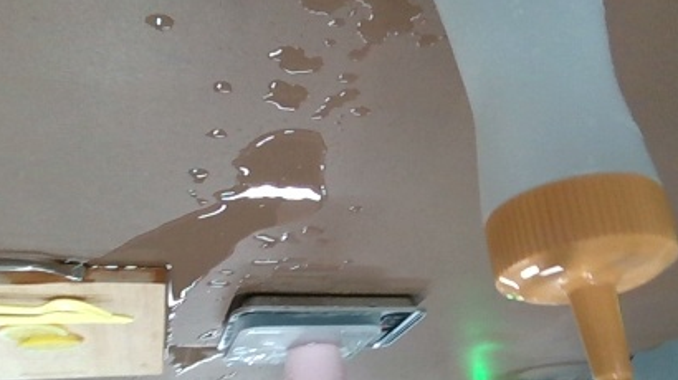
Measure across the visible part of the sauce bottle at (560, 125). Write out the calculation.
Actual size: about 4.7 cm
Endpoints: (476, 146), (629, 109)
Size in the image = sqrt((629 - 476)^2 + (146 - 109)^2) = 157 px
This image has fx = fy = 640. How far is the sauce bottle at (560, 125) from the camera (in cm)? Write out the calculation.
Depth = focal length * actual size / size in the image = 640 * 4.7 / 157 = 19.2 cm
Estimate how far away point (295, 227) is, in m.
0.507
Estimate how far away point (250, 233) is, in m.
0.507
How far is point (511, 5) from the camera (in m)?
0.198
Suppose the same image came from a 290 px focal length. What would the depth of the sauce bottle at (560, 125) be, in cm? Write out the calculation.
Depth = focal length * actual size / size in the image = 290 * 4.7 / 157 = 8.7 cm
